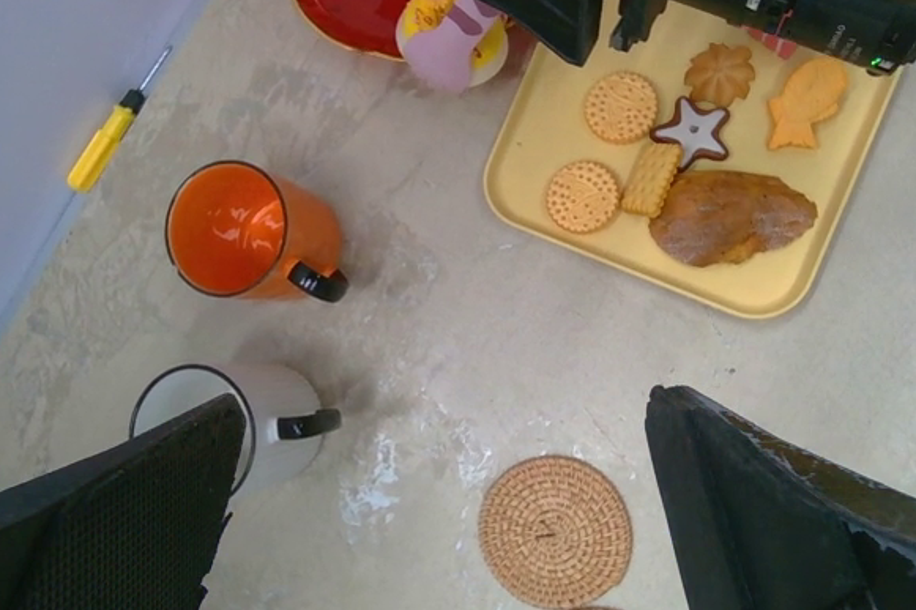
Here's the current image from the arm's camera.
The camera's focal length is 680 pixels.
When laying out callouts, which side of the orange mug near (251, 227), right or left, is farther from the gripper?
left
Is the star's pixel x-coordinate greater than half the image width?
yes
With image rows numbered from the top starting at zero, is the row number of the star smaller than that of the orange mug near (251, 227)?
yes
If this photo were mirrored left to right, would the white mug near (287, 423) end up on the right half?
yes
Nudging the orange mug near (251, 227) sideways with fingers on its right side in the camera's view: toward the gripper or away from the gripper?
away from the gripper
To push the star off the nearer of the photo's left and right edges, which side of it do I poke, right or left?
left
